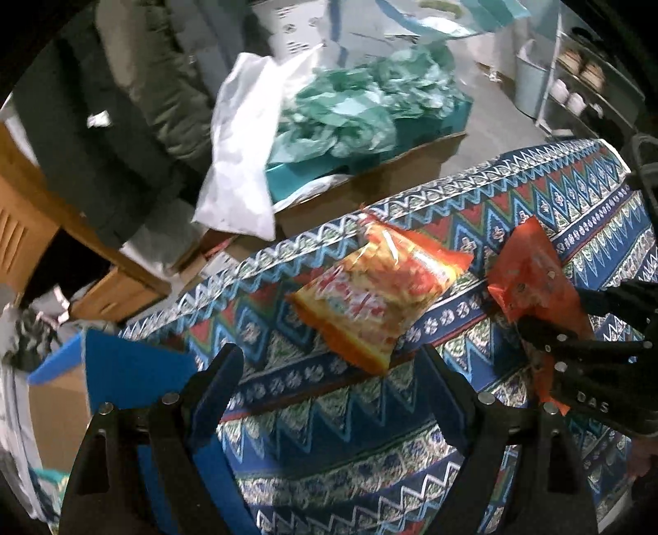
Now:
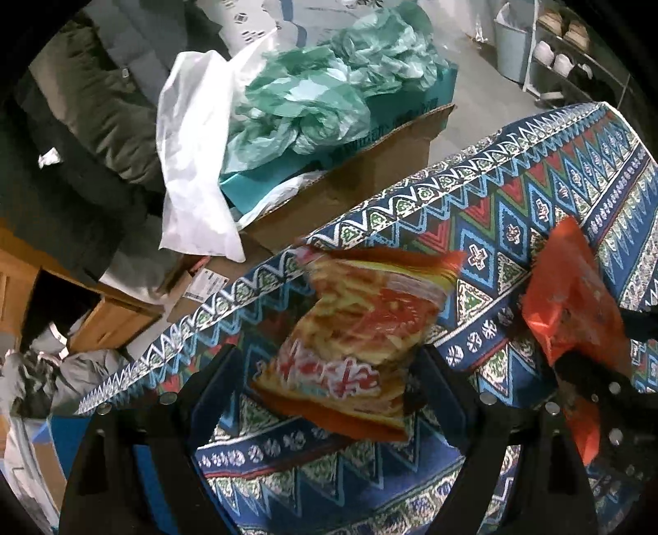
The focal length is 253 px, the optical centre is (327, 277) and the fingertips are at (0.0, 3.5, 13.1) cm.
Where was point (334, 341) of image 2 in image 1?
[365, 277]
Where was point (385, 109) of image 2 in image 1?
[408, 130]
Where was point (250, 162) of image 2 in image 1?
[296, 156]
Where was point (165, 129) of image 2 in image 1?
[222, 116]
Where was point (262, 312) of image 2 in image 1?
[300, 267]
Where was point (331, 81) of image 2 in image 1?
[368, 102]
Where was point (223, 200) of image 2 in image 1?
[264, 185]
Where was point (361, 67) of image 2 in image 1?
[393, 93]
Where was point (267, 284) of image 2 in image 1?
[307, 246]
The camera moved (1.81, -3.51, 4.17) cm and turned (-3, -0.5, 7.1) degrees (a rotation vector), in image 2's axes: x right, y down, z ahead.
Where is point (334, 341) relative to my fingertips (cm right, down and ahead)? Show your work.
In image 1: (365, 277)
Lens distortion: small
Corrected for the turn = (365, 277) rotated by (3, 0.5, -7.1) degrees = (366, 259)
Parallax in y = 259 − 341 = -82 px
Pixels from centre = 259 − 277 = -18 px
Depth = (focal length × move down − pixels from centre × move ahead) / parallax = (253 × (-3.51) − (-18) × 4.17) / (-82) = (-888.03 − (-75.06)) / (-82) = -812.97 / (-82) = 9.9 cm
Right of the camera = (x − centre x) × depth / focal length = (334 − 327) × 9.9 / 253 = 0.3 cm
Down from the camera = (y − centre y) × depth / focal length = (341 − 277) × 9.9 / 253 = 2.5 cm
Offset = (right, down, depth) − fingertips = (0.3, 2.5, 9.9) − (0.0, 3.5, 13.1) = (0.3, -1.0, -3.2) cm
Between the fingers? maybe
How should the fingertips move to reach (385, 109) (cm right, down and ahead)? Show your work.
In image 1: (408, 130)
Lens distortion: too large to triangulate
Depth ≈ 21.6 cm
Right of the camera ≈ 6.1 cm
Down from the camera ≈ -17.5 cm
Offset = (right, down, depth) − fingertips = (6.1, -17.5, 21.6) − (0.0, 3.5, 13.1) = (6.1, -21.0, 8.5) cm
Between the fingers? no
